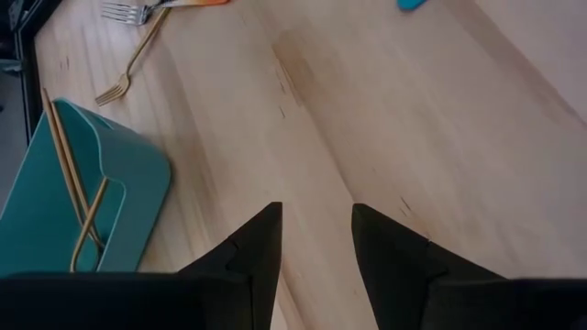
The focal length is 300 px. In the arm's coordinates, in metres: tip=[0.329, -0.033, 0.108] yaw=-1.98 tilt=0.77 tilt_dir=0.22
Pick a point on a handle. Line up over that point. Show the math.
Handle: at (156, 27)
Where the gripper would land: (391, 231)
Gap right in the image ≈ -0.256 m
Gap up in the image ≈ 0.250 m
Image right, in the arm's axes = (cos(yaw), sin(yaw)) = (cos(-1.98), sin(-1.98)) = (-0.398, -0.917)
Image up, in the arm's axes = (-sin(yaw), cos(yaw)) = (0.917, -0.398)
Move = gap right · image right + gap up · image up = -0.256 · (-0.398, -0.917) + 0.250 · (0.917, -0.398) = (0.331, 0.135) m
Target = tip + move = (0.329, -0.033) + (0.331, 0.135) = (0.660, 0.102) m
Distance to move = √(0.331² + 0.135²) = 0.357 m
Lined up already (within 0.02 m)? 0.357 ≥ 0.02, so no
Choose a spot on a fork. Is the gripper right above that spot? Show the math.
Fork: at (115, 93)
Where the gripper would land: (391, 231)
Gap right in the image ≈ -0.326 m
Gap up in the image ≈ 0.179 m
Image right, in the arm's axes = (cos(yaw), sin(yaw)) = (cos(-1.98), sin(-1.98)) = (-0.398, -0.917)
Image up, in the arm's axes = (-sin(yaw), cos(yaw)) = (0.917, -0.398)
Move = gap right · image right + gap up · image up = -0.326 · (-0.398, -0.917) + 0.179 · (0.917, -0.398) = (0.294, 0.228) m
Target = tip + move = (0.329, -0.033) + (0.294, 0.228) = (0.623, 0.195) m
Distance to move = √(0.294² + 0.228²) = 0.372 m
Lined up (within 0.02 m)? 0.372 ≥ 0.02, so no
